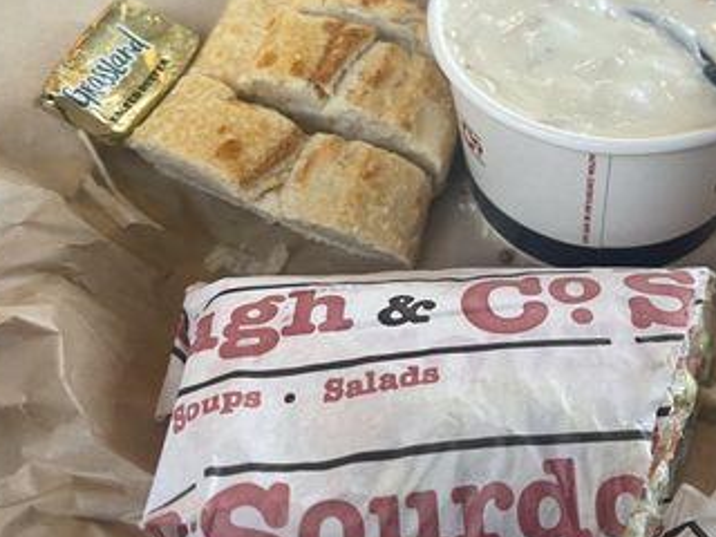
[INFO] true length of the toasted sourdough bread slice near (287, 171): 9 cm
[INFO] the gold foil butter packet near (119, 70) width estimate: 3 cm
[INFO] the gold foil butter packet near (119, 70) longest dimension: 4 cm
[INFO] sensor-to-clam chowder soup distance: 46 cm
